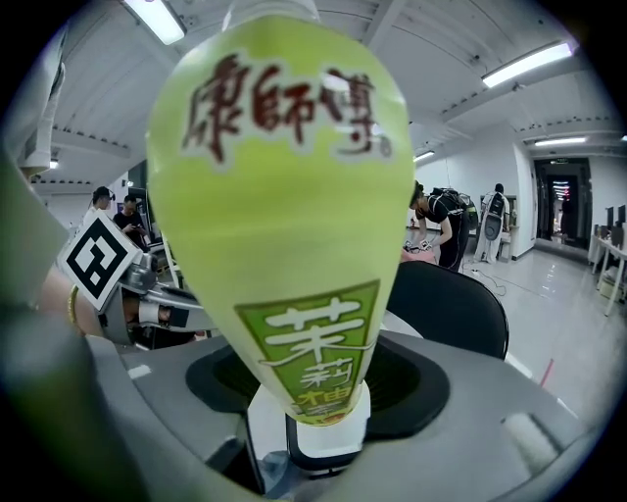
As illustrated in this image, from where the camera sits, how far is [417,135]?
262.6cm

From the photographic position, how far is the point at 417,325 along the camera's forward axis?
32.2 centimetres

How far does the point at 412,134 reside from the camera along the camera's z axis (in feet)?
8.654

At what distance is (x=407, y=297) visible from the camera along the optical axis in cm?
38.2

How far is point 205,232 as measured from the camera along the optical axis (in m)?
0.044

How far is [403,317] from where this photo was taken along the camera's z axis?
1.237 ft

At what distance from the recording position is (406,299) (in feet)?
1.260
